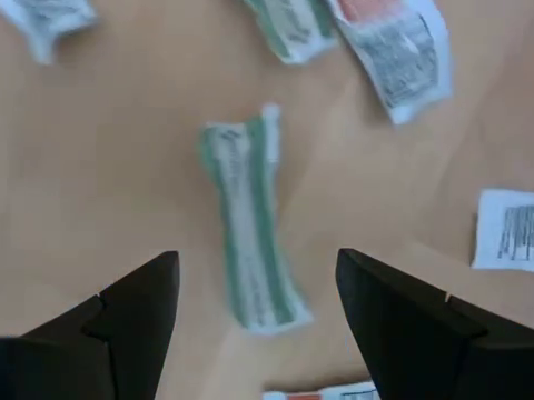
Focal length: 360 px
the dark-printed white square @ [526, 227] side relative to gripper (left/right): right
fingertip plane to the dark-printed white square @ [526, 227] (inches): 1.0
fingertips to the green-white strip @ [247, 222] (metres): 0.030
